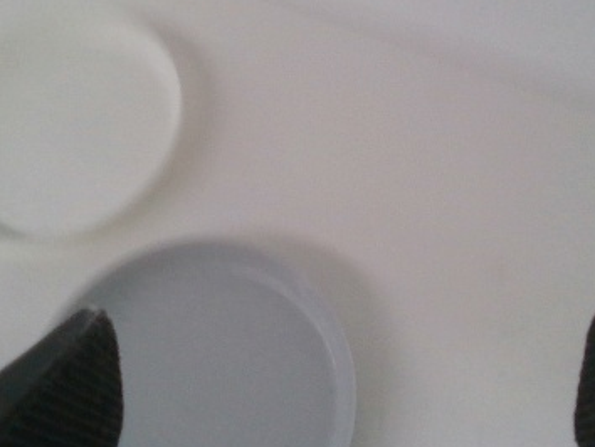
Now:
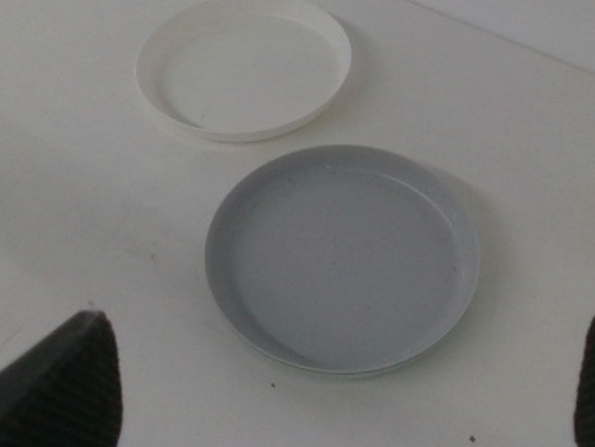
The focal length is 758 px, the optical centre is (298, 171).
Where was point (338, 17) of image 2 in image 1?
[167, 29]
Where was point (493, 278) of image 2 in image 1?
[377, 388]
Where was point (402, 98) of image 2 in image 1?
[252, 138]
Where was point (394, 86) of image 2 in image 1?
[241, 122]
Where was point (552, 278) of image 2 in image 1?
[446, 375]
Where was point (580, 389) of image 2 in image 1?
on the gripper
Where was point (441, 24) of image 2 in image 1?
[291, 18]
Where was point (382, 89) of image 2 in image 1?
[227, 129]
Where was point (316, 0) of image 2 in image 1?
[139, 8]
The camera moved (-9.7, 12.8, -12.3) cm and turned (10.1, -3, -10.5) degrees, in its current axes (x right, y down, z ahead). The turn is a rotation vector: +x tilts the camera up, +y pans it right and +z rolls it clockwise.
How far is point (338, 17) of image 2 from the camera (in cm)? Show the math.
Same point in image 1: (167, 29)
Lens distortion: small
Without the rotation = (167, 29) rotated by (-10.1, 3, 10.5) degrees = (225, 147)
Shift in y = 147 − 17 = 130 px
Pixels from centre = 147 − 171 = -24 px
Depth = (focal length × move down − pixels from centre × move ahead) / shift = (758 × 12.8 − (-24) × (-12.3)) / 130 = (9702.4 − 295.2) / 130 = 9407.2 / 130 = 72.4 cm
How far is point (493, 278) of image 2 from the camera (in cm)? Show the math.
Same point in image 1: (377, 388)
Lens distortion: small
Without the rotation = (377, 388) rotated by (-10.1, 3, 10.5) degrees = (367, 559)
Shift in y = 559 − 278 = 281 px
Pixels from centre = 559 − 171 = 388 px
Depth = (focal length × move down − pixels from centre × move ahead) / shift = (758 × 12.8 − 388 × (-12.3)) / 281 = (9702.4 − (-4772.4)) / 281 = 14474.8 / 281 = 51.5 cm
